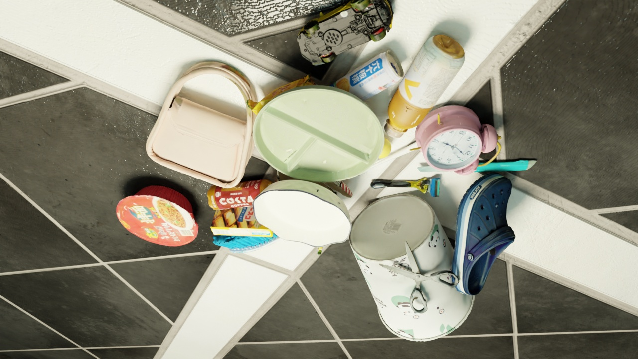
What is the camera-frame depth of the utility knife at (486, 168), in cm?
89.6
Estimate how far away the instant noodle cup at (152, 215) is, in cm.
109.0
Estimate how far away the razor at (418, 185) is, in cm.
95.4
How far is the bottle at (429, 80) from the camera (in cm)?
75.2
